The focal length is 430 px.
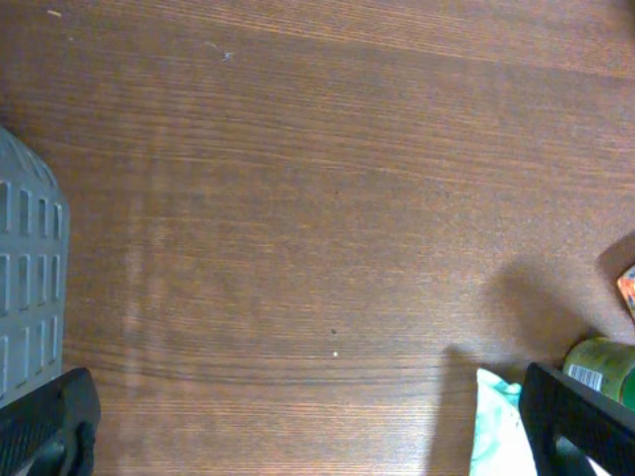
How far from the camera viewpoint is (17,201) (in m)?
0.219

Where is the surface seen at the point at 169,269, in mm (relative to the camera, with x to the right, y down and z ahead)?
(-108, 23, 313)

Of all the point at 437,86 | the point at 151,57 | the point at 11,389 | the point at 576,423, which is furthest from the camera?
the point at 437,86

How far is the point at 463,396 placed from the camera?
0.339m

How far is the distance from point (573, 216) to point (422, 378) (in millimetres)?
187

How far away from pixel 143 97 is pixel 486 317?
0.316 m

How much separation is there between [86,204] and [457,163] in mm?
286

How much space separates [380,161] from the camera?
0.341 meters

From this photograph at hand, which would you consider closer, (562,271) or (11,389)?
(11,389)

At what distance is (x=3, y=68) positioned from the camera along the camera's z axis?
304 mm

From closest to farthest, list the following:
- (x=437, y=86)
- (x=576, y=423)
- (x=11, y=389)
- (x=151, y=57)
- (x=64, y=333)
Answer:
(x=576, y=423)
(x=11, y=389)
(x=64, y=333)
(x=151, y=57)
(x=437, y=86)

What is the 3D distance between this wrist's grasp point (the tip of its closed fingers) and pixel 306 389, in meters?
0.241

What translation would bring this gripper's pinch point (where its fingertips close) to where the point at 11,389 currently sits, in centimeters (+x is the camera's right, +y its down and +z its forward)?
(-15.3, 4.3, 11.8)

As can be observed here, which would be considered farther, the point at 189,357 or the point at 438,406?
the point at 438,406

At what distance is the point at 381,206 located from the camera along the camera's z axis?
339 mm

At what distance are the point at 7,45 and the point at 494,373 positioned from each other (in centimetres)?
44.4

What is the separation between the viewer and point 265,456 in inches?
12.41

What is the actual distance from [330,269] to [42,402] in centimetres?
26.1

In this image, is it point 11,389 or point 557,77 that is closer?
point 11,389

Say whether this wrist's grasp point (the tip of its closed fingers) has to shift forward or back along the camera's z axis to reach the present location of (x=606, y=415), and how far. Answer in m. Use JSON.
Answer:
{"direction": "back", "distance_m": 0.022}

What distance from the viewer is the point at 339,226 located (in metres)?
0.333

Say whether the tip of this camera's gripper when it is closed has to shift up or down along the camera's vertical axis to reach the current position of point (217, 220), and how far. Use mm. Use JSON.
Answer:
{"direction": "up", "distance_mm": 47}

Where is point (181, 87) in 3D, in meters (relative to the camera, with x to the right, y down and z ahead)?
(-0.102, -0.113, 0.322)

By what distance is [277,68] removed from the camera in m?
0.333

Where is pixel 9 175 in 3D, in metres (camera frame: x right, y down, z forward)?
(-0.152, -0.031, 0.209)

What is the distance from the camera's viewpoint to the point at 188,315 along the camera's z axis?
1.027ft

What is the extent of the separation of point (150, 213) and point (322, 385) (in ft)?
0.594
